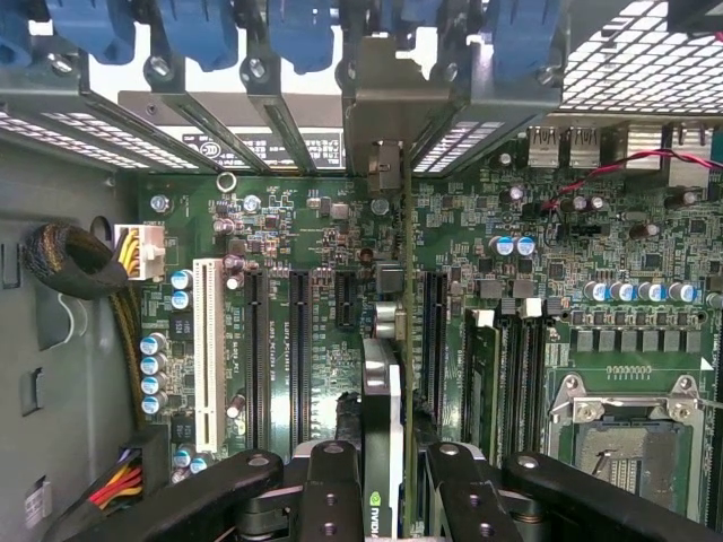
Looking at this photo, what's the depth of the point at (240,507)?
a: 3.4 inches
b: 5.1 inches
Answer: a
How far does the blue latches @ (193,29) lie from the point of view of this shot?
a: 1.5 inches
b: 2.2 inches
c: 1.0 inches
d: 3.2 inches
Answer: d
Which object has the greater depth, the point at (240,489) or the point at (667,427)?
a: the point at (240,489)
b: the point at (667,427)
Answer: b
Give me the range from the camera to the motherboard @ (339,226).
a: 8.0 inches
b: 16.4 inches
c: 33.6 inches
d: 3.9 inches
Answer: a
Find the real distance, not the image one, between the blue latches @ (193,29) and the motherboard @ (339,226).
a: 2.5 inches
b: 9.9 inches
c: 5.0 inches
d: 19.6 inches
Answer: c
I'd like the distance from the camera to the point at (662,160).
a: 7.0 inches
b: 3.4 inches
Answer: a
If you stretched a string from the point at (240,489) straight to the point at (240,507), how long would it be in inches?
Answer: 0.2 inches
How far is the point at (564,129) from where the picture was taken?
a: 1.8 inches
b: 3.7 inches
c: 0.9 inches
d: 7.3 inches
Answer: d
